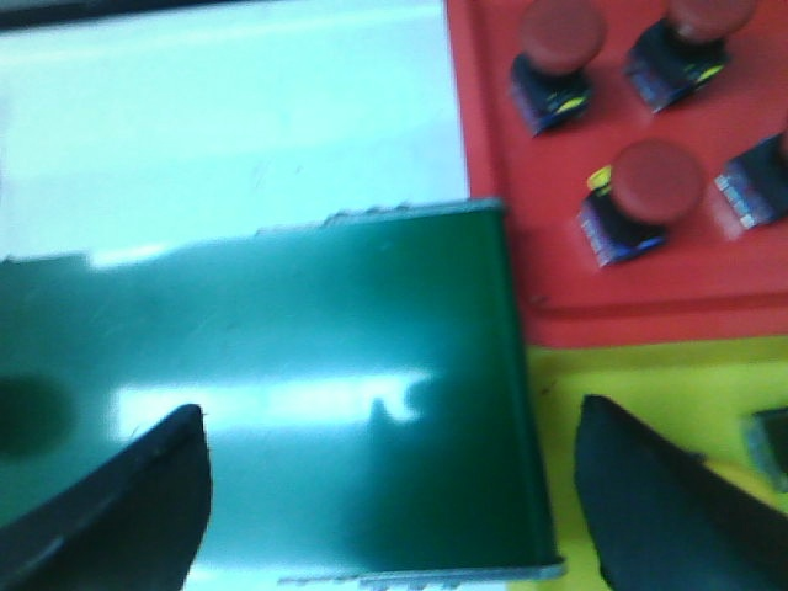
If the end effector wanted to touch the red button at [564, 31], how should it shift along each of its own axes? Tell me briefly. -> 7.2 centimeters to the right, 8.0 centimeters up and 19.3 centimeters forward.
Can you tell me the distance from the gripper's fingers to the red tray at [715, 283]? Tell me briefly. -> Around 25.6 centimeters, I'd say.
